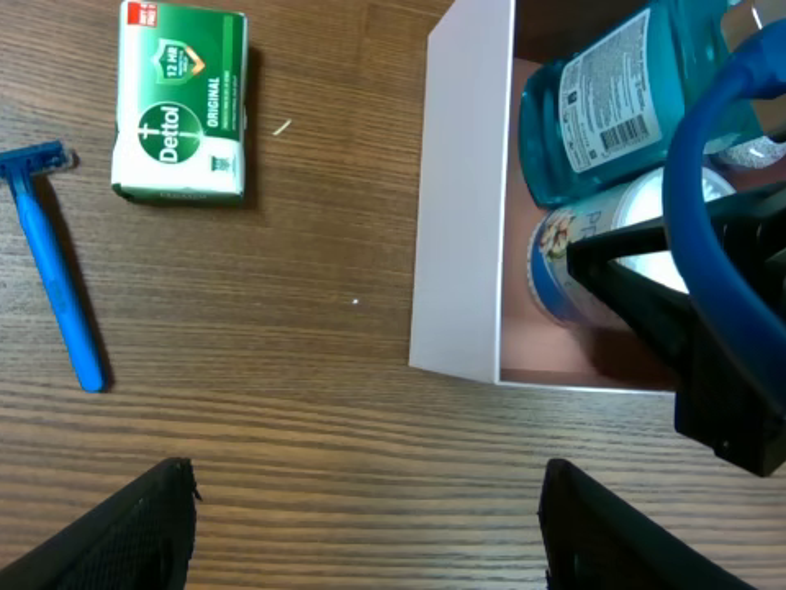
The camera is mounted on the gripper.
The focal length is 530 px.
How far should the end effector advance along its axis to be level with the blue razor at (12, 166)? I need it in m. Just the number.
0.160
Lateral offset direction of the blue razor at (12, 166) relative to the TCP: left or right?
left
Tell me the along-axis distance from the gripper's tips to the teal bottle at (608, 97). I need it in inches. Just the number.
7.3
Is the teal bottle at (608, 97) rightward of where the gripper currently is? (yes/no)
Yes
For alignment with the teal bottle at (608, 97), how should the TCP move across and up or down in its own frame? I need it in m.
0.109 right; 0.048 up
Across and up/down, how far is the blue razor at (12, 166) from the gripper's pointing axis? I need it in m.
0.156 left; 0.022 up
